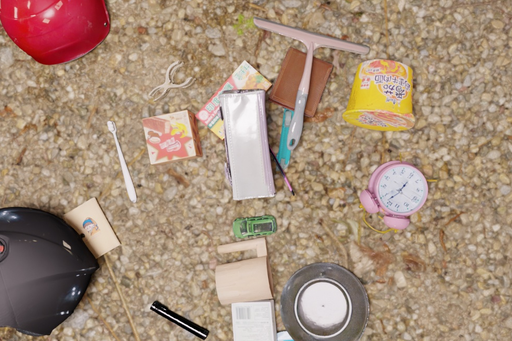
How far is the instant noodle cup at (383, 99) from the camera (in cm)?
94.1
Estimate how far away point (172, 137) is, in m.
0.936
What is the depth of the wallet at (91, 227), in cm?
100.4
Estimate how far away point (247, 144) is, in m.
0.872
